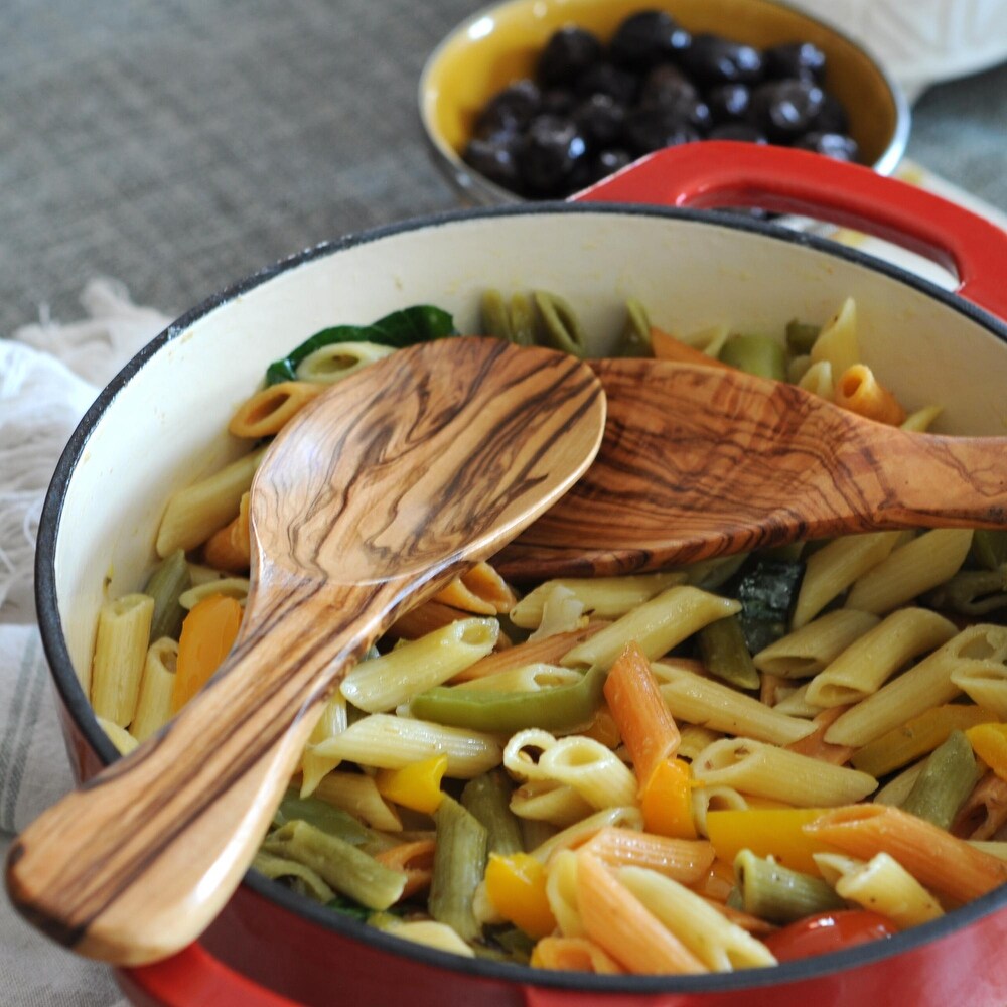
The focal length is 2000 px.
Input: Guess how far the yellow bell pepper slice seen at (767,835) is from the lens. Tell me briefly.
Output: The depth is 399 mm.
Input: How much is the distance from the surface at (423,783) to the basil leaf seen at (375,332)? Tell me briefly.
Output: Somewhere around 136 mm.
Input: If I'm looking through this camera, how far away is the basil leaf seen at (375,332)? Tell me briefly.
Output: Roughly 502 mm from the viewpoint.
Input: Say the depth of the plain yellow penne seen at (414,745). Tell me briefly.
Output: Around 419 mm.
